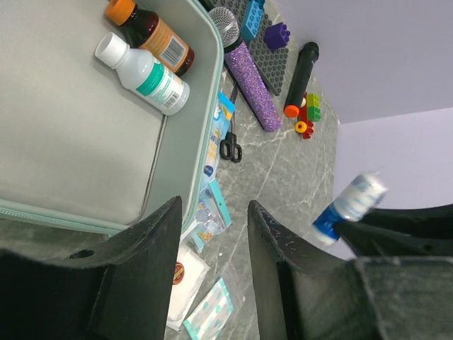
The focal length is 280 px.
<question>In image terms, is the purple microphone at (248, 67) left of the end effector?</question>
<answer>No.</answer>
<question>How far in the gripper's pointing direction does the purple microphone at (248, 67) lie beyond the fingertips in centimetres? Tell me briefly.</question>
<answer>Around 35 centimeters forward.</answer>
